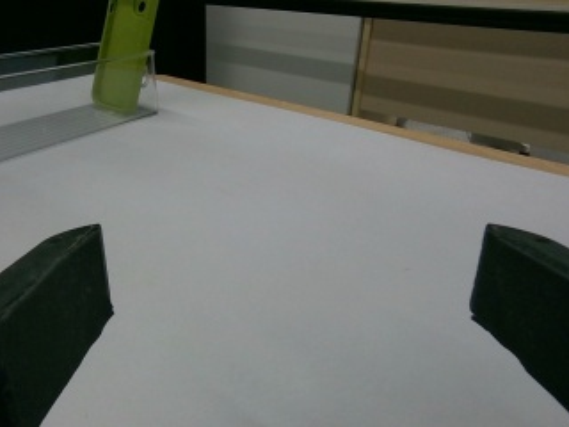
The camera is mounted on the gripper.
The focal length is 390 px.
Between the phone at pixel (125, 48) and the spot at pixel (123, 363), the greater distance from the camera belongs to the phone at pixel (125, 48).
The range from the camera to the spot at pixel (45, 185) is 30.9 cm.
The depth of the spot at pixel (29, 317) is 6.1 cm.
